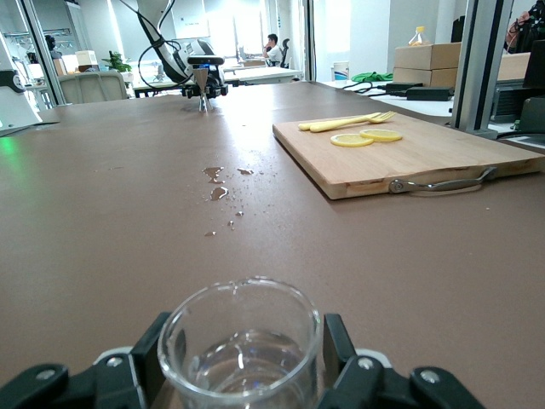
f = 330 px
**Estimate how much forward motion is left before the fingertips come level with the wooden cutting board near (434,153). Measure in cm. Roughly is fine. Tell me briefly.**
23cm along the approach axis.

**how much up/down does the arm need to go, in the tool frame, to face the wooden cutting board near (434,153) straight on
Measure in cm. Roughly is fine. Tell me briefly.**
You need 9cm up.

**L/R offset to the wooden cutting board near (434,153) from the tips? Measure in cm. Roughly is fine. Tell me briefly.**
Estimate: 20cm to the right.

